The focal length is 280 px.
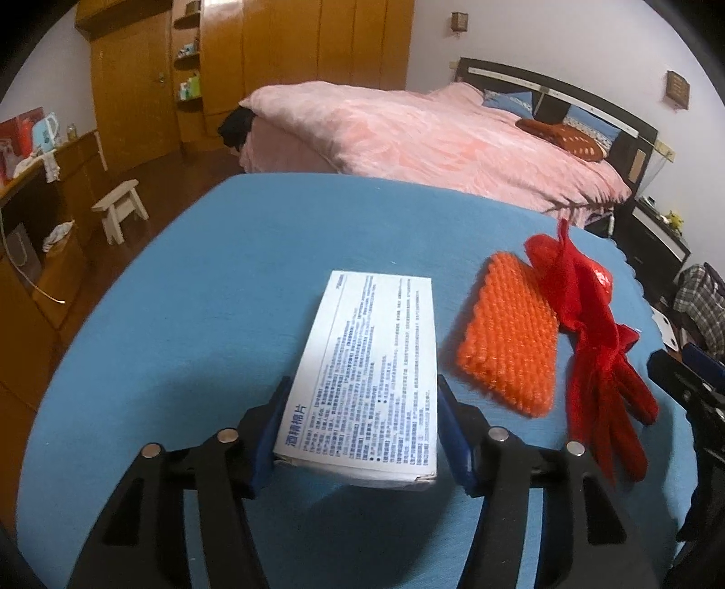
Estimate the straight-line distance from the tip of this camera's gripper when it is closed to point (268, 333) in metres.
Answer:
0.07

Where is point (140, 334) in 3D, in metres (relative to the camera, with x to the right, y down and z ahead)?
(-0.155, 0.018, 0.148)

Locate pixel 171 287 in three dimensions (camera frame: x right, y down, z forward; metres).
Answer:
(-0.149, -0.016, 0.179)

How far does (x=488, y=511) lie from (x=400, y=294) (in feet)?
0.34

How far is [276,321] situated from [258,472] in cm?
11.1

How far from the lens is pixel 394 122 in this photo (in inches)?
17.48

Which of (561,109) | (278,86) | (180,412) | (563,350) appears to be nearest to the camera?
(180,412)

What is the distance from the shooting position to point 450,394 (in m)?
0.10

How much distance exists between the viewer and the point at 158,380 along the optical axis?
5.07 inches

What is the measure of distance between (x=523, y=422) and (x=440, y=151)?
48.1 cm

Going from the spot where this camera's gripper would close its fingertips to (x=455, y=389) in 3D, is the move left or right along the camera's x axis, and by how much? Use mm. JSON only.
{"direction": "right", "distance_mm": 51}

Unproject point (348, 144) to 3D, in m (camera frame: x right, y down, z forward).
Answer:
(-0.025, -0.288, 0.426)

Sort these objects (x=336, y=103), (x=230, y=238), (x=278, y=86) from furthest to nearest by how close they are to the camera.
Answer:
1. (x=278, y=86)
2. (x=336, y=103)
3. (x=230, y=238)

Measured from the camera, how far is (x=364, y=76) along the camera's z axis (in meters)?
2.29

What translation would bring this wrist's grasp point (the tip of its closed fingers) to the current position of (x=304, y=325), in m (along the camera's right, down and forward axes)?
(-0.035, -0.025, 0.034)

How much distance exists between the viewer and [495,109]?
4.677 feet

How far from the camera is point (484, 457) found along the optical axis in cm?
6.7

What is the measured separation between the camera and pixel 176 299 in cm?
17.1

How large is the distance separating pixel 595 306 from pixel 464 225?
0.502 ft

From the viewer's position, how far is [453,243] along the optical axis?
236mm

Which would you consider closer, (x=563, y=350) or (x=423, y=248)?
(x=563, y=350)

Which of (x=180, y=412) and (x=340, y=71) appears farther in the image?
(x=340, y=71)

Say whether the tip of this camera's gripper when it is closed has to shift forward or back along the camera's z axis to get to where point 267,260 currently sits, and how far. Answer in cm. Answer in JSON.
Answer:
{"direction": "forward", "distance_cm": 7.3}

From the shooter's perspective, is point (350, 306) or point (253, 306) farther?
point (253, 306)

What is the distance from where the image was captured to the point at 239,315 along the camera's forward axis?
16.7 cm

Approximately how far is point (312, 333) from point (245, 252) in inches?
5.15

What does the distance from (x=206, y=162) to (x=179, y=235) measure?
2358 millimetres
